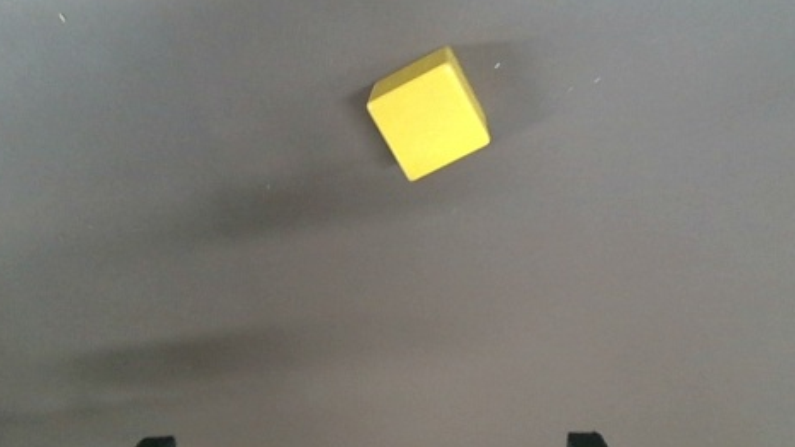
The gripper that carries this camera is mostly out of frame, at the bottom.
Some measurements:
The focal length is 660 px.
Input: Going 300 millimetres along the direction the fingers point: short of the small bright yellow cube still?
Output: Nope
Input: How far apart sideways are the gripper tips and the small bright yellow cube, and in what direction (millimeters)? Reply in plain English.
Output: Something like 17 millimetres to the right.
